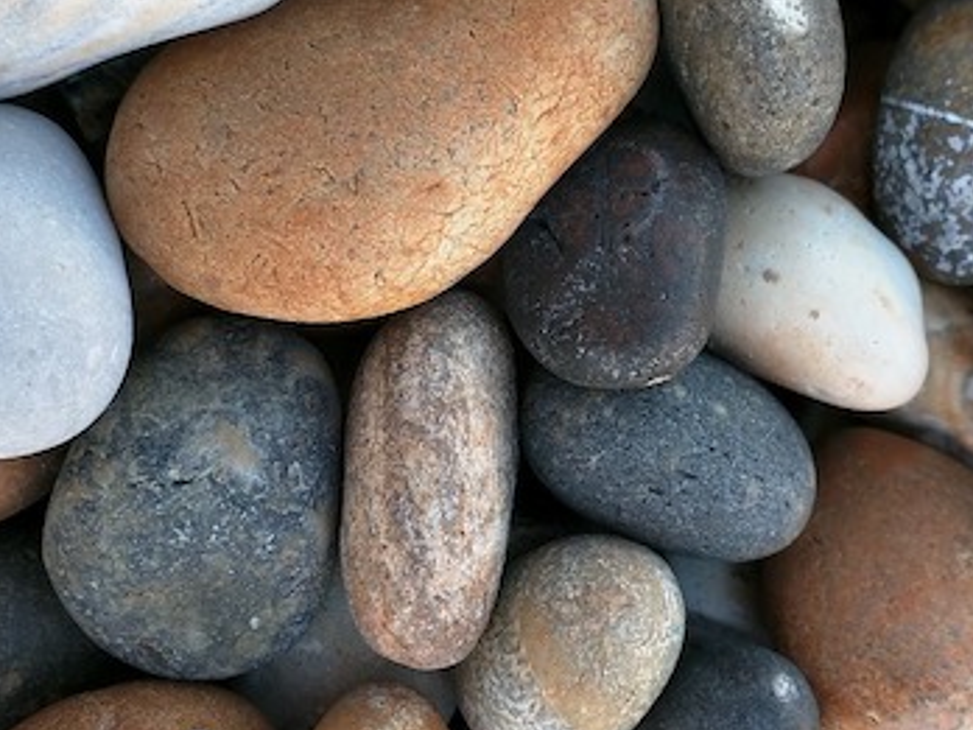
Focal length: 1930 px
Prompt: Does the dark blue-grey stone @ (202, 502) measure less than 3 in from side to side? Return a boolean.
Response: true

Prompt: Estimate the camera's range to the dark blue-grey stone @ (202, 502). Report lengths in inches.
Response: 10.8 in

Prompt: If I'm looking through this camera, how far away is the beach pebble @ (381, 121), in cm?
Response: 26.5 cm

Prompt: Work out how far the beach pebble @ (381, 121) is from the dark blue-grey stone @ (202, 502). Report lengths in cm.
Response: 6.0 cm

